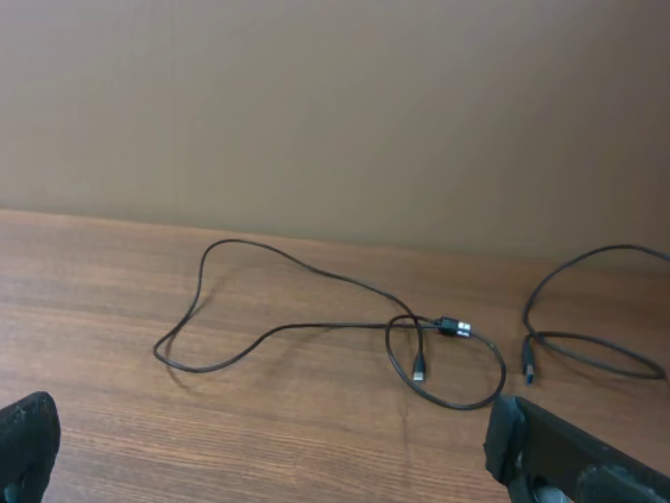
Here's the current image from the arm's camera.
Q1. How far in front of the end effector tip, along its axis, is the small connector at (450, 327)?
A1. 30.4 centimetres

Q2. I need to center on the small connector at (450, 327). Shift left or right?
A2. right

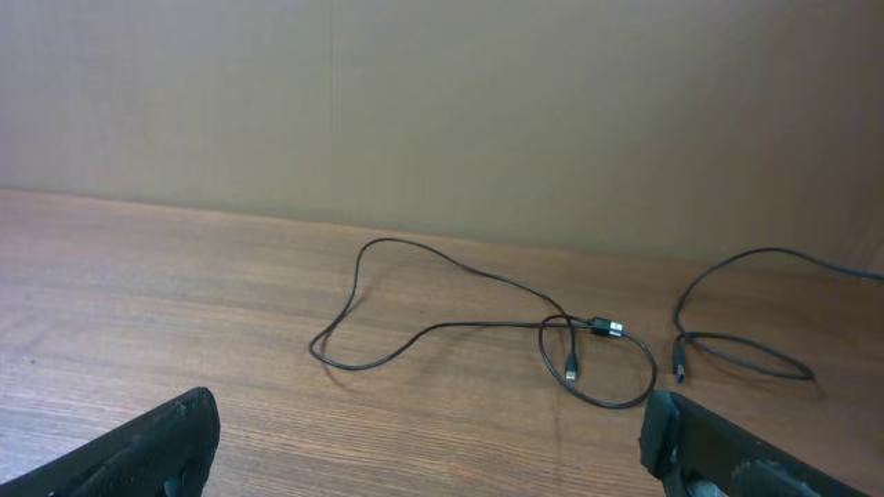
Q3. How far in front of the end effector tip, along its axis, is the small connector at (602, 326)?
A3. 30.5 centimetres

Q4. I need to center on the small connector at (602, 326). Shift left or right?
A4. right

